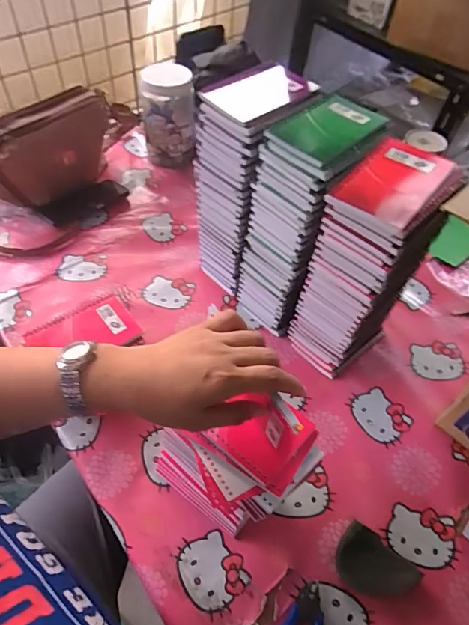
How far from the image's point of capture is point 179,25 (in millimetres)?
1012

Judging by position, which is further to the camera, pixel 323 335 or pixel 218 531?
pixel 323 335

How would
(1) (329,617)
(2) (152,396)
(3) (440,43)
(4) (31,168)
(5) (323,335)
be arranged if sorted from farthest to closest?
(3) (440,43)
(4) (31,168)
(5) (323,335)
(1) (329,617)
(2) (152,396)

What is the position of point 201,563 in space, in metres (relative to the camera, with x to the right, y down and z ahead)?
(-0.039, 0.300, 0.463)

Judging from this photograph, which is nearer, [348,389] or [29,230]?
[348,389]

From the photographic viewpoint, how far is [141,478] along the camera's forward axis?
0.525 m

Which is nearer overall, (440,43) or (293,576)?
(293,576)

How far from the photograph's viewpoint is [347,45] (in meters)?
1.364

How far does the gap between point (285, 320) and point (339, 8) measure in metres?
0.762

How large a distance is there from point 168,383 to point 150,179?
28.25 inches

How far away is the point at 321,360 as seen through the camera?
2.119ft

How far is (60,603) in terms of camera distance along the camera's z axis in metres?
0.239

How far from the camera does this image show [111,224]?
0.841 meters

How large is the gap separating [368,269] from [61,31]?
75.0cm

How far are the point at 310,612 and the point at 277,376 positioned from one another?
313 mm

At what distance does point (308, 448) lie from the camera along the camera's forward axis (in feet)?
1.295

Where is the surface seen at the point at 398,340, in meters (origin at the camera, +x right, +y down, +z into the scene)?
(0.259, 0.056, 0.693)

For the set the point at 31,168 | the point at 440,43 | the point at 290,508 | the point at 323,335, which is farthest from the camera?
the point at 440,43

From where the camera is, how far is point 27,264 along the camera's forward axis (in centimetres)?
76.6

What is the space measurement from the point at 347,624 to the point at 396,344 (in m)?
0.407

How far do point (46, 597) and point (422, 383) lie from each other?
57.6 centimetres

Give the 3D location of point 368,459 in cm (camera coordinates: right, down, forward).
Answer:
(18.2, 20.7, 56.6)

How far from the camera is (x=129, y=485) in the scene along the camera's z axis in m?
0.518
